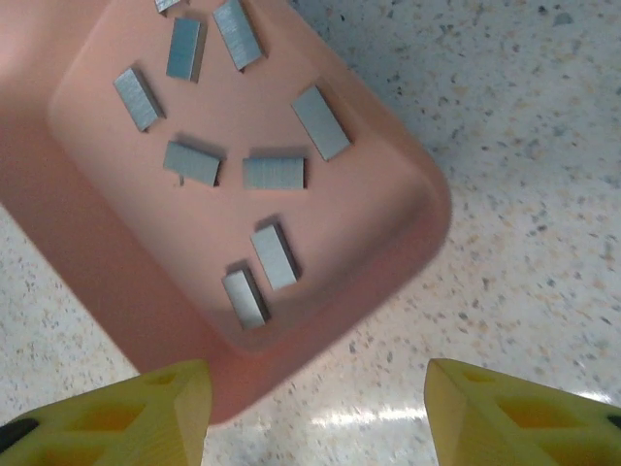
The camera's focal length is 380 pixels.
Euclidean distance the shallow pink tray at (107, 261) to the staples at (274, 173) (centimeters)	8.3
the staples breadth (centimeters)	1.3
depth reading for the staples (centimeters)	15.8
